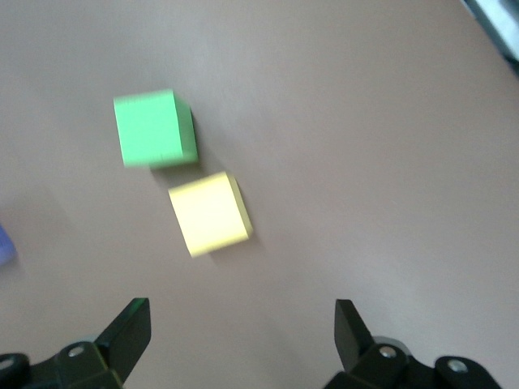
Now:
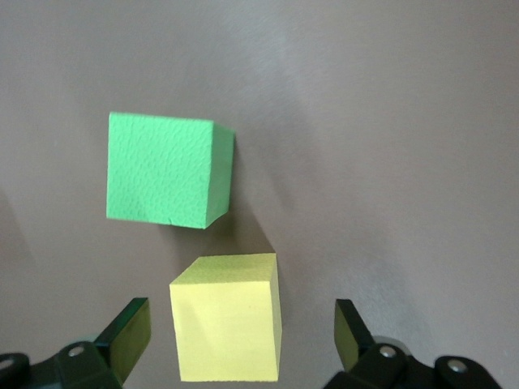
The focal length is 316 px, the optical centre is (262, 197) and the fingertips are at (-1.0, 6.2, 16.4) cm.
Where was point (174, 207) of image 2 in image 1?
[162, 147]
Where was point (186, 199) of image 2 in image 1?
[168, 141]
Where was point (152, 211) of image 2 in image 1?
[150, 152]
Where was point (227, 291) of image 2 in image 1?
[203, 186]
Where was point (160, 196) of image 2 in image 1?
[154, 142]
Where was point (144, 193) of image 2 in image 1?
[144, 143]
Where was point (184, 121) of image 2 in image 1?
[157, 98]
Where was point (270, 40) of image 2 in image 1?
[198, 47]
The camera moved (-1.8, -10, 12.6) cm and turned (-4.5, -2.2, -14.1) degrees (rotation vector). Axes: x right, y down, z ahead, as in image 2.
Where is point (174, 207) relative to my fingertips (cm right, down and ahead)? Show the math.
In image 1: (162, 147)
Lens distortion: small
With the camera's turn undone = (162, 147) rotated by (4.5, 2.2, 14.1) degrees = (192, 100)
Parallax in y = 100 − 207 = -107 px
Pixels from centre = 100 − 197 = -97 px
Depth = (focal length × move down − pixels from centre × move ahead) / parallax = (316 × (-10) − (-97) × 12.6) / (-107) = (-3160 − (-1222.2)) / (-107) = -1937.8 / (-107) = 18.1 cm
Right of the camera = (x − centre x) × depth / focal length = (174 − 262) × 18.1 / 316 = -5.0 cm
Down from the camera = (y − centre y) × depth / focal length = (207 − 197) × 18.1 / 316 = 0.6 cm
Offset = (right, down, depth) − fingertips = (-5.0, 0.6, 18.1) − (-1.0, 6.2, 16.4) = (-4.0, -5.6, 1.7) cm
If I closed now, would that point be between the fingertips? no
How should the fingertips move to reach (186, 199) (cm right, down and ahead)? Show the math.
In image 1: (168, 141)
Lens distortion: small
With the camera's turn undone = (168, 141) rotated by (4.5, 2.2, 14.1) degrees = (199, 96)
Parallax in y = 96 − 199 = -103 px
Pixels from centre = 96 − 197 = -101 px
Depth = (focal length × move down − pixels from centre × move ahead) / parallax = (316 × (-10) − (-101) × 12.6) / (-103) = (-3160 − (-1272.6)) / (-103) = -1887.4 / (-103) = 18.3 cm
Right of the camera = (x − centre x) × depth / focal length = (186 − 262) × 18.3 / 316 = -4.4 cm
Down from the camera = (y − centre y) × depth / focal length = (199 − 197) × 18.3 / 316 = 0.1 cm
Offset = (right, down, depth) − fingertips = (-4.4, 0.1, 18.3) − (-1.0, 6.2, 16.4) = (-3.4, -6.1, 1.9) cm
If I closed now, would that point be between the fingertips? no
